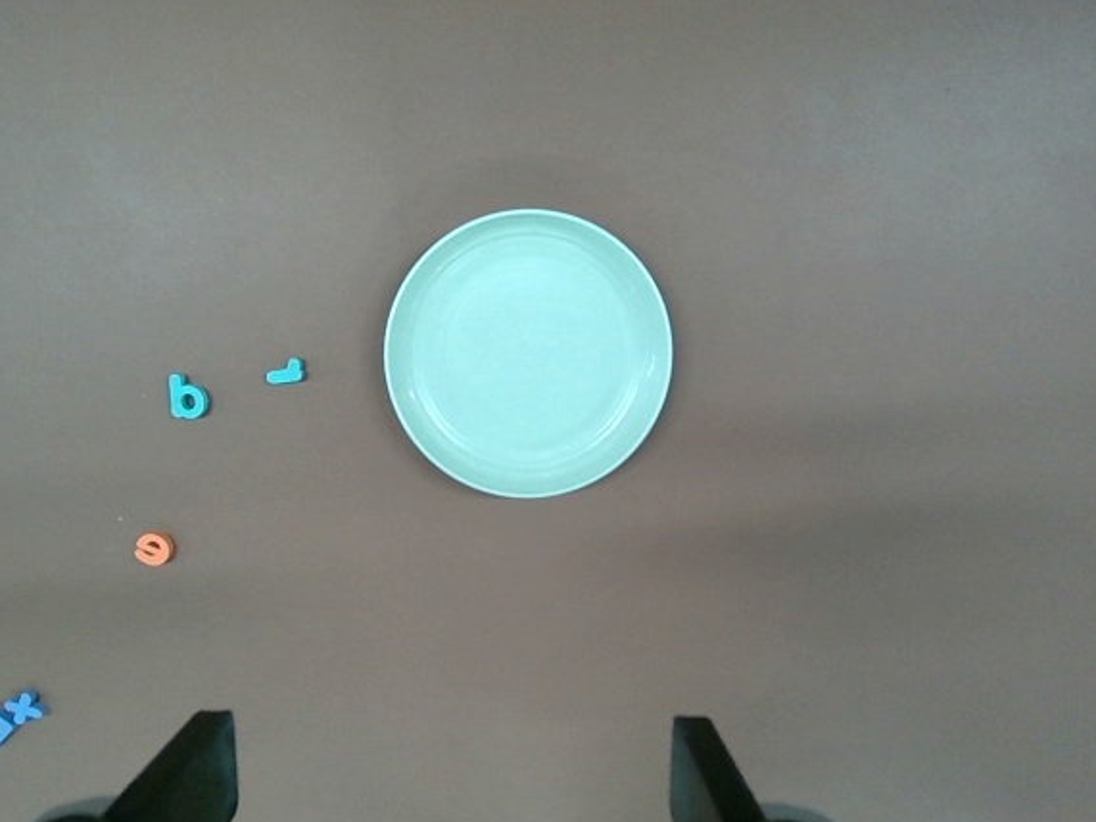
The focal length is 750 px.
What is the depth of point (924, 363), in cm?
53.3
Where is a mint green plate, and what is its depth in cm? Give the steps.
Location: (528, 352)
Edges: (384, 354), (672, 354)
Size in pixels = 672 - 384 = 288 px
Actual size ~ 19.8 cm
Depth = focal length * actual size / size in pixels = 750 * 19.8 / 288 = 51.6 cm
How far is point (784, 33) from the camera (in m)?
0.486
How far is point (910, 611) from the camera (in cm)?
57.6
